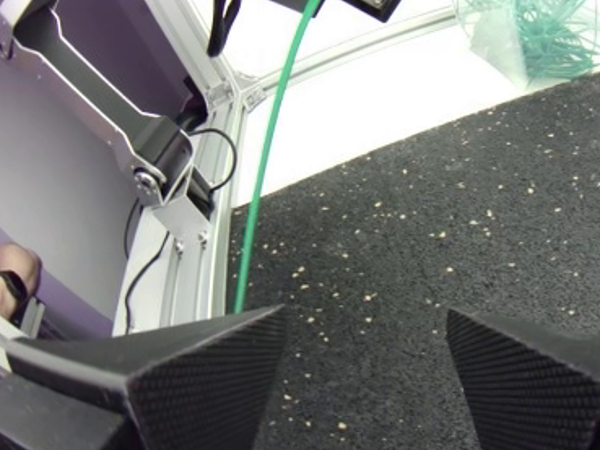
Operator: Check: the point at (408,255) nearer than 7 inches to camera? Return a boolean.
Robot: False
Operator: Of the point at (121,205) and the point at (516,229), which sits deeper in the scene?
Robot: The point at (121,205)
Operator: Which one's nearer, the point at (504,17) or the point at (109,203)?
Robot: The point at (504,17)
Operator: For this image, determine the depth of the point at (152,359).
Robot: Approximately 2.3 inches
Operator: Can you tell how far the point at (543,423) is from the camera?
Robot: Approximately 2.1 inches
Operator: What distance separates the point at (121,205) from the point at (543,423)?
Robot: Approximately 77.5 inches
